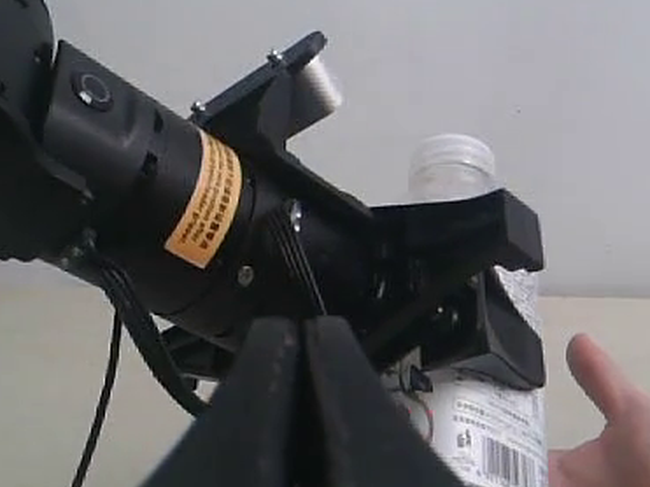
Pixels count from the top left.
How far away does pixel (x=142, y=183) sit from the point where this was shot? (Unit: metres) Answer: 0.260 m
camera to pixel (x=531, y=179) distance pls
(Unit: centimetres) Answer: 71.3 cm
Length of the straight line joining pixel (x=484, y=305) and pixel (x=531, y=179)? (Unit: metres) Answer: 0.442 m
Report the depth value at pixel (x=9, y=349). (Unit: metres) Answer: 0.872 m
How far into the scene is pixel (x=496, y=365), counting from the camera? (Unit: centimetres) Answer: 29.0 cm
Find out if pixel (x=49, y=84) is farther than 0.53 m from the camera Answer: no
